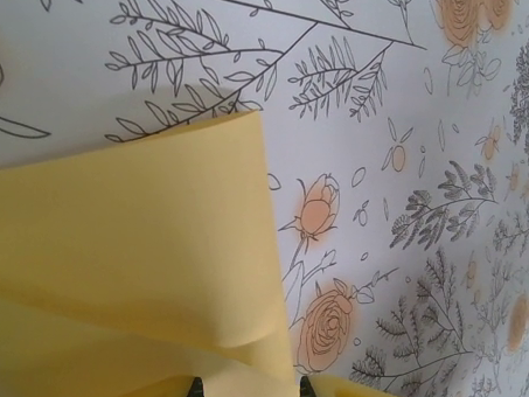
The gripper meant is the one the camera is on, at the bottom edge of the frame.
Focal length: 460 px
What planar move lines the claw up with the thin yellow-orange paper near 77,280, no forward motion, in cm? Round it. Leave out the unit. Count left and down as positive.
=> (3, -3)
